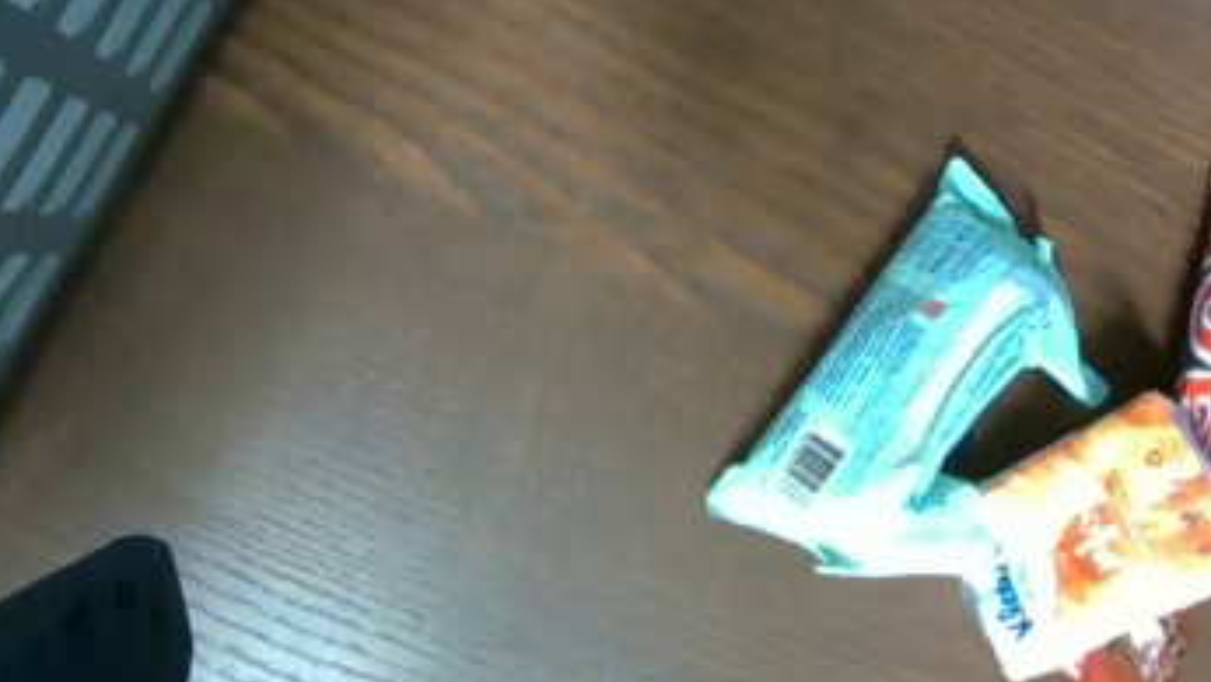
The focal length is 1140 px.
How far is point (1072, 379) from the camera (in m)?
0.327
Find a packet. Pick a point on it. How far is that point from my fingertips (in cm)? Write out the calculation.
Where the fingertips would meet: at (706, 607), depth ≈ 9.5 cm
Packet: at (964, 320), depth ≈ 31.4 cm
Ahead = object depth − fingertip depth = 31.4 − 9.5 = 21.9 cm
Right of the fingertips ≈ 6.9 cm
Down from the fingertips ≈ -0.2 cm
Total distance = √(ahead² + right² + down²) = √(21.9² + 6.9² + (-0.2)²) = 23.0 cm
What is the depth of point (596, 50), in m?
0.350
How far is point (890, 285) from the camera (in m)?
0.330
